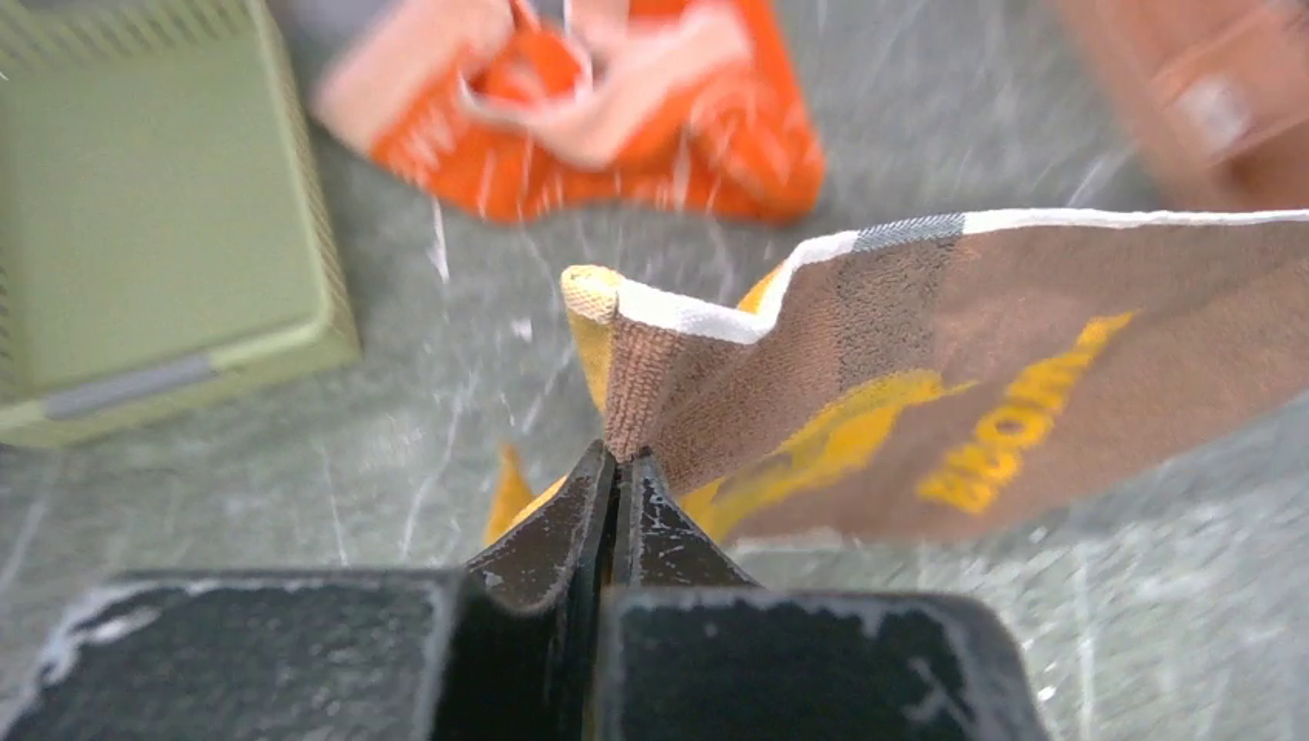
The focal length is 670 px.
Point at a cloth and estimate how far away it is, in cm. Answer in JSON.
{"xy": [530, 116], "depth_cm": 42.3}
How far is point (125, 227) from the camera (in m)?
0.441
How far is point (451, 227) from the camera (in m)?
0.465
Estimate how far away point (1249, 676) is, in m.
0.416
